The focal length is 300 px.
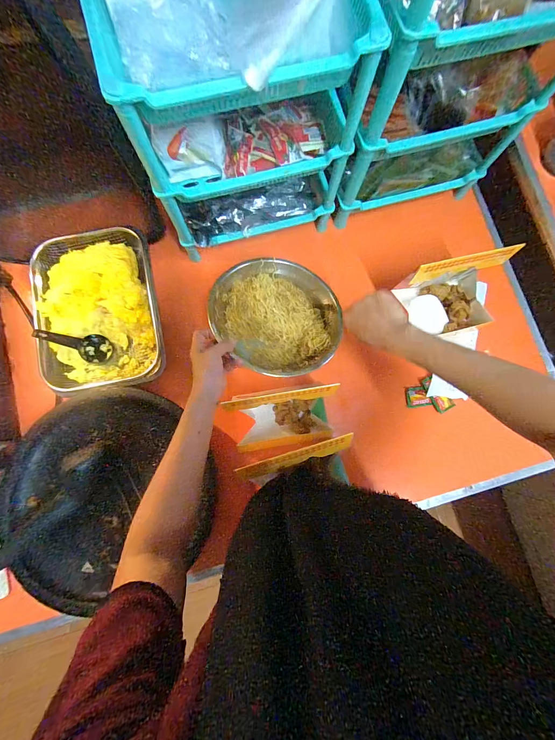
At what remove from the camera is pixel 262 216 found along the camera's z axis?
0.576m

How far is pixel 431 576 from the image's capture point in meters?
0.332

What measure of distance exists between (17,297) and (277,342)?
529 millimetres

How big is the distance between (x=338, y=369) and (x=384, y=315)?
17.4 cm

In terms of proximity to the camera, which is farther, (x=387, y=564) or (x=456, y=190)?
(x=456, y=190)

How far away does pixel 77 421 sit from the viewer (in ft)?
1.740

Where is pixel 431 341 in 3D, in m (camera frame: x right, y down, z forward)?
(0.193, -0.035, 0.378)

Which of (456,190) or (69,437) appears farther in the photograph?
(456,190)

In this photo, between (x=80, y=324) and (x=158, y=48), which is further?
(x=80, y=324)

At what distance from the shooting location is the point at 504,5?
346 millimetres

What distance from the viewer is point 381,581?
0.344 m

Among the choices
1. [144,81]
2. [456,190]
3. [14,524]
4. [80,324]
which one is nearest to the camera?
[144,81]

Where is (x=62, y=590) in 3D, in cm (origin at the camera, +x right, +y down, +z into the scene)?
(-33.6, 34.6, 47.1)

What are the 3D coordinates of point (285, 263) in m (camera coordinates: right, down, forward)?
(0.015, -0.203, 0.575)

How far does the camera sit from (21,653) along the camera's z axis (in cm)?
51.7

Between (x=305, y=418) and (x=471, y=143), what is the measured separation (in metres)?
0.588

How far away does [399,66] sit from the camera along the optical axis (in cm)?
34.9

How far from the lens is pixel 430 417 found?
0.596 metres

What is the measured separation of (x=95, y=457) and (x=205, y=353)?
0.960 ft

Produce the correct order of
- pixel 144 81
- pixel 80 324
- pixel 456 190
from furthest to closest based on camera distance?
pixel 456 190, pixel 80 324, pixel 144 81

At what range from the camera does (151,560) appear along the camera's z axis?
0.334 meters

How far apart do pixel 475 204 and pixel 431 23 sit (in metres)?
0.404

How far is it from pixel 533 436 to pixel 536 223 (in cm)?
49.5
